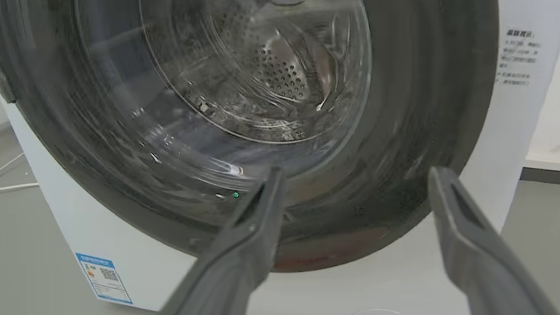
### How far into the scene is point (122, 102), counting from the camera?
46.4 centimeters

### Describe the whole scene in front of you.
A white front-loading washing machine fills most of the view, with its large round dark-rimmed door closed and a shiny metal drum visible through the glass. Two grey gripper fingers reach in from the bottom edge. There is a blue and white label at the machine's lower left, a notice with printed text at the upper right, and a grey surface beside the machine.

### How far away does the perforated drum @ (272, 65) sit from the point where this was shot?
41.9 centimeters

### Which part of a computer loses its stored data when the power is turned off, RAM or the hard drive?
RAM

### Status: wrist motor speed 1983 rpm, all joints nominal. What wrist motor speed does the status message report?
The reported wrist motor speed is 1983 rpm.

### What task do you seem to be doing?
I seem to be approaching the front of a washing machine, perhaps to open its door.

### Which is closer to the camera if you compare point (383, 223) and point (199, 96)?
point (383, 223)

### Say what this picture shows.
It shows the round glass door of a white front-loading washing machine, with two gripper fingers in front of it.

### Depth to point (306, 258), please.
41.7 centimeters

